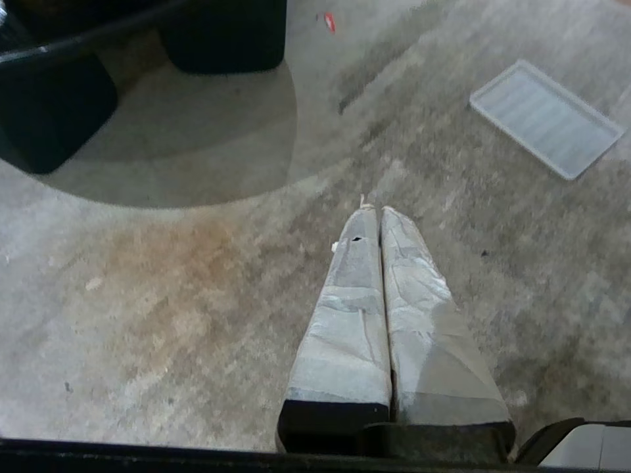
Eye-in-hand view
Q1. How far from pixel [105, 277] is pixel [498, 83]?
(1) 47.8 centimetres (2) 87.4 centimetres
A1. (2)

Q2. Camera-to-pixel [105, 277] range?
(1) 7.6 centimetres (2) 35.1 centimetres (3) 75.5 centimetres (4) 16.3 centimetres
A2. (3)

Q3. Camera-wise, pixel [292, 324] or pixel [498, 83], which is closer?
(1) pixel [498, 83] (2) pixel [292, 324]
A3. (2)

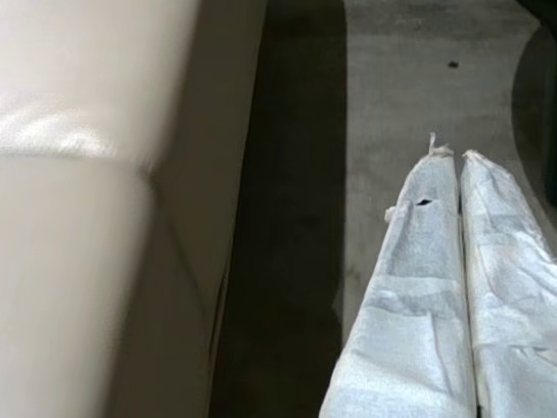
Q4. How far from pixel [87, 46] is pixel [275, 9]?
(1) 82.5 centimetres (2) 51.5 centimetres (3) 132.1 centimetres
A4. (1)

Q5. Camera-to-pixel [429, 38] range?
(1) 235.3 centimetres (2) 119.3 centimetres (3) 464.3 centimetres
A5. (2)

Q6. Camera-wise, pixel [57, 85] or pixel [288, 411], which is closer?
(1) pixel [288, 411] (2) pixel [57, 85]
A6. (2)

